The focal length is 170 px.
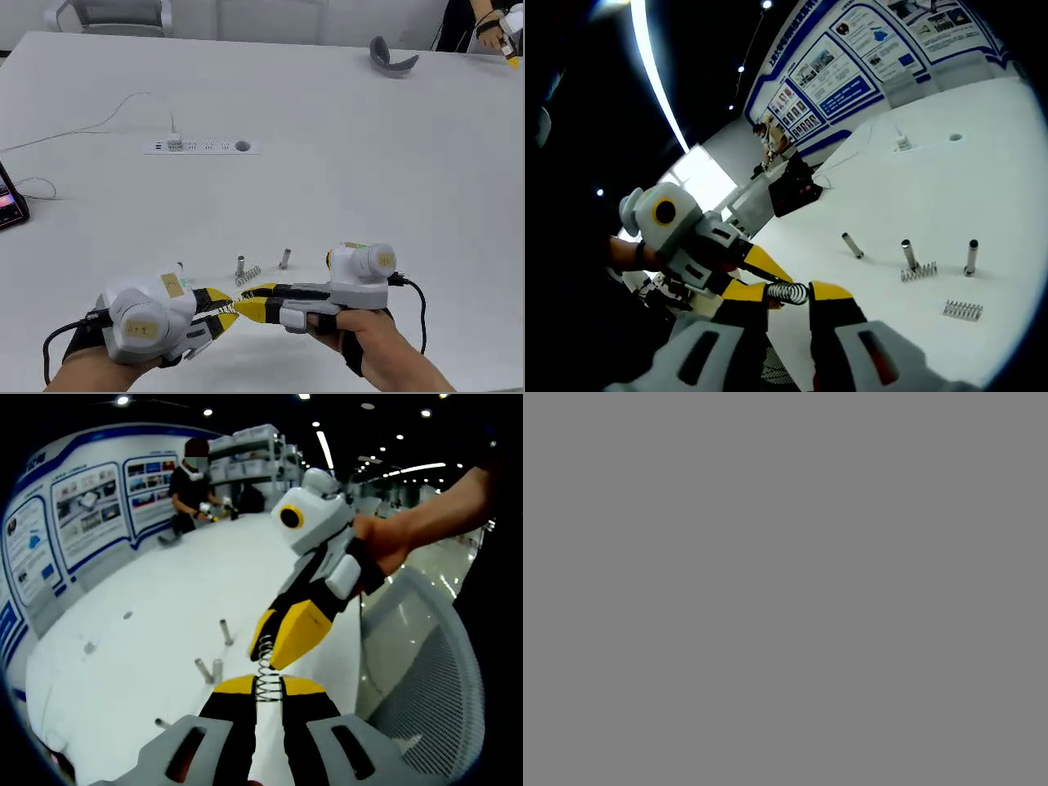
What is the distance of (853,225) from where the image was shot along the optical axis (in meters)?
0.35

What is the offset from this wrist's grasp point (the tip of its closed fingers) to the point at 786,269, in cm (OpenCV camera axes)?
(-1.2, 10.0, 27.0)

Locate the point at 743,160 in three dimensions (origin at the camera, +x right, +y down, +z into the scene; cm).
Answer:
(-127.3, -116.2, 455.6)

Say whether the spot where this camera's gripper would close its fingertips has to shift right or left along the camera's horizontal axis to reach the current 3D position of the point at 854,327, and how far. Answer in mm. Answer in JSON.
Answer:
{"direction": "right", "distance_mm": 21}

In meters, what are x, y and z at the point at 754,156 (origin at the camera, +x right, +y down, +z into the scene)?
(-0.996, -1.274, 4.669)

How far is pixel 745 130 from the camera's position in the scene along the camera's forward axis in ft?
15.07

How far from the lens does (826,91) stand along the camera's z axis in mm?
2195

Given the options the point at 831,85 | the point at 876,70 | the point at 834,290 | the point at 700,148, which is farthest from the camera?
the point at 700,148

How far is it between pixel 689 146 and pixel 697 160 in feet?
1.63

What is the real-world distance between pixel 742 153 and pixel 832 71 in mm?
3342

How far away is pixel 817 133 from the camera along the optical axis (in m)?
3.14

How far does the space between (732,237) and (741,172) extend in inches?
182.06

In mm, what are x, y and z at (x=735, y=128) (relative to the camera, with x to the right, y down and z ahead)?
(-1568, -2163, 4483)

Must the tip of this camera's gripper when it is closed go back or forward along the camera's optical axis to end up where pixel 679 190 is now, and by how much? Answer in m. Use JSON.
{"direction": "forward", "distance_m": 0.023}

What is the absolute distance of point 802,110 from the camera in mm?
2896

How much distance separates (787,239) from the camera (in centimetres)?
51.6

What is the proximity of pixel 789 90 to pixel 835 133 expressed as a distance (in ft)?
3.87

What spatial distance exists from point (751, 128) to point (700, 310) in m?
4.75

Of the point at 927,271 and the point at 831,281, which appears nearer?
the point at 927,271

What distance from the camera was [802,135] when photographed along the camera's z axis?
11.390ft

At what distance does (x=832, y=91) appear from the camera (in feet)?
7.01

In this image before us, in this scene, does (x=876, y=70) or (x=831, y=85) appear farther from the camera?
(x=831, y=85)

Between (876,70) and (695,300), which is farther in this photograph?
(695,300)

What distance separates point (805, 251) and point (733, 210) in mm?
1140

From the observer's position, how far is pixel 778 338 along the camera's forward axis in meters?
0.23

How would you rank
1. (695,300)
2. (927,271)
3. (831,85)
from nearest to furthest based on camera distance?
(927,271)
(831,85)
(695,300)

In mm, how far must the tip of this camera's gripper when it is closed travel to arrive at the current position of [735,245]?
66
